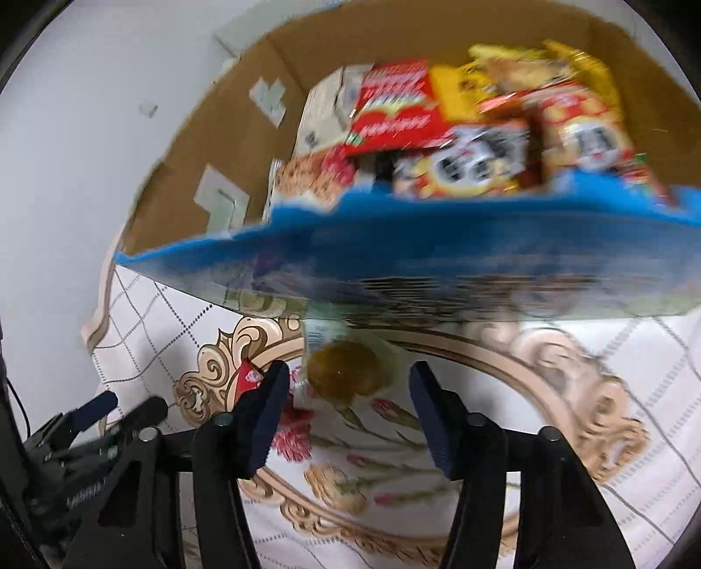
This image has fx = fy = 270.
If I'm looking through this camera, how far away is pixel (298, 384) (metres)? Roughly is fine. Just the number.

0.17

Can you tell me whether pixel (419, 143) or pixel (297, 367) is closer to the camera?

pixel (419, 143)

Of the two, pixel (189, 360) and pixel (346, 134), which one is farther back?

pixel (189, 360)

